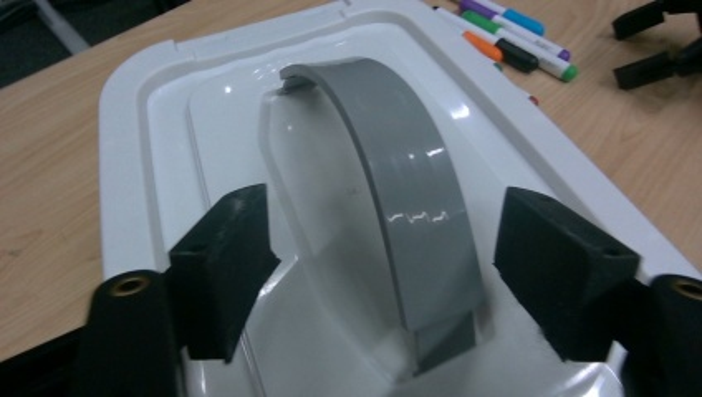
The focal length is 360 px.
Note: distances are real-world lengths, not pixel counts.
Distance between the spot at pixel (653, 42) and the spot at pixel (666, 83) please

Around 68 mm

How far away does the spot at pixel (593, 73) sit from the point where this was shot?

Around 354 mm

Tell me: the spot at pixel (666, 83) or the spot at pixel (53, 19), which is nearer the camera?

The spot at pixel (666, 83)

